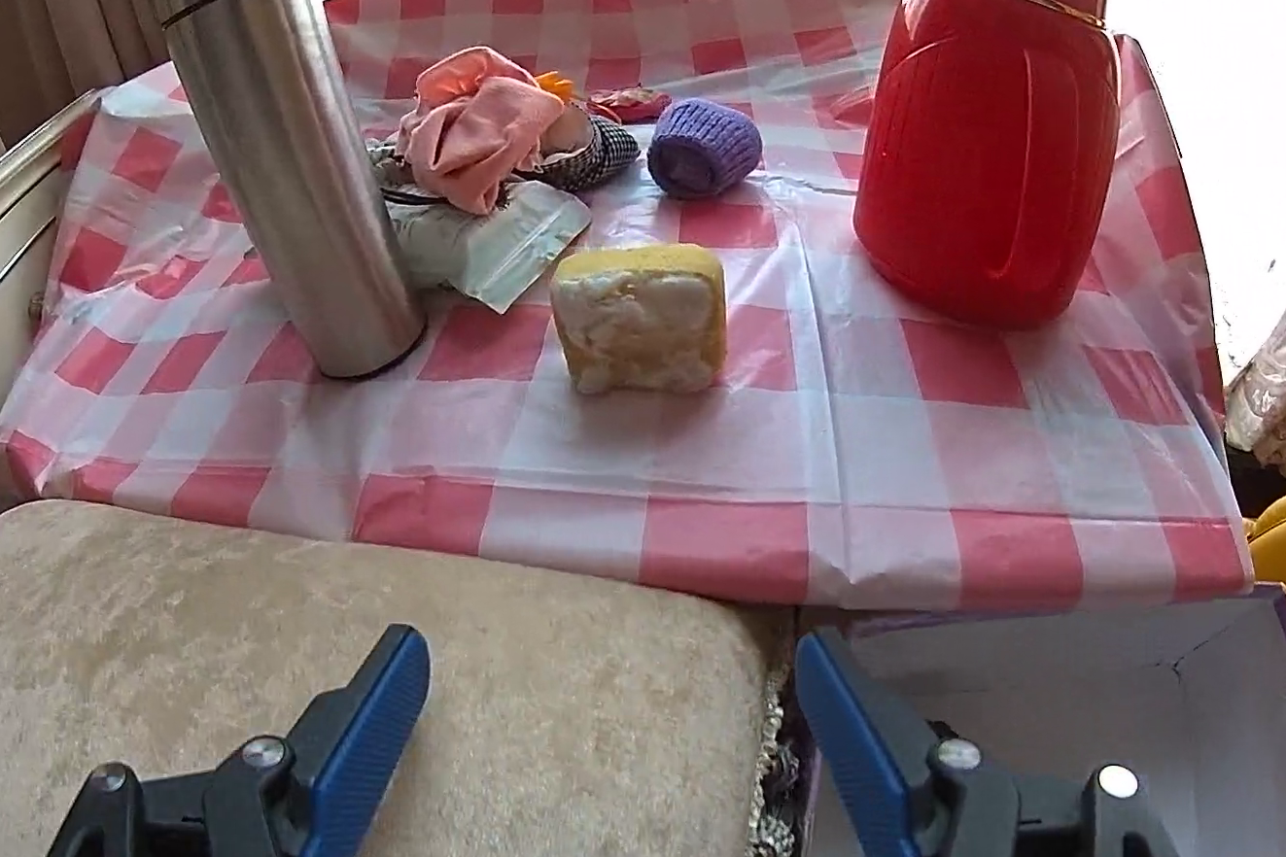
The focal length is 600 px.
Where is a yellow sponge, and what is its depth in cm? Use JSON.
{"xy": [640, 320], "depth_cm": 21.0}
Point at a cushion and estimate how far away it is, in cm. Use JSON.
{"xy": [419, 749], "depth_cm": 11.2}
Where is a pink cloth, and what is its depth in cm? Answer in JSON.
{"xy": [474, 125], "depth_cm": 24.1}
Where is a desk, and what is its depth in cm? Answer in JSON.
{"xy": [800, 475], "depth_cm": 21.0}
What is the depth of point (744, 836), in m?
0.140
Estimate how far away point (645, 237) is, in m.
0.317
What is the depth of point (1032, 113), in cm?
14.9
